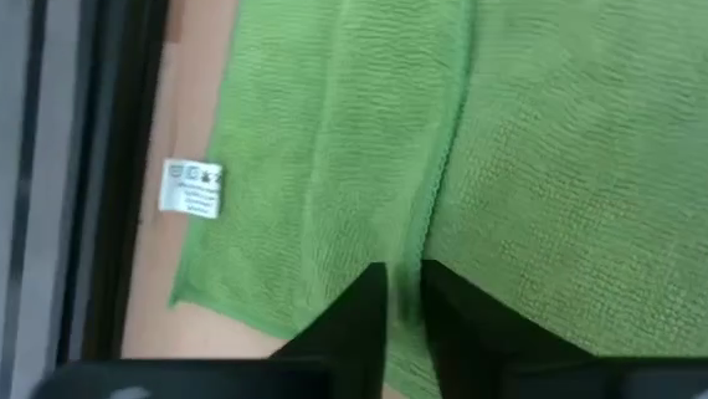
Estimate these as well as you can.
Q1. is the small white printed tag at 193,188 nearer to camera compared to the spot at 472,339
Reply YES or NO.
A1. NO

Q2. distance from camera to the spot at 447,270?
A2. about 0.097 m

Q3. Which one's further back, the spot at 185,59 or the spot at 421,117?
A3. the spot at 185,59

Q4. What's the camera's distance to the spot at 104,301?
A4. about 0.171 m

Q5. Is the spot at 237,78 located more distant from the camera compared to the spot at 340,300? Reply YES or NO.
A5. YES

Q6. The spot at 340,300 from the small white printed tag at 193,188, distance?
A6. about 0.098 m

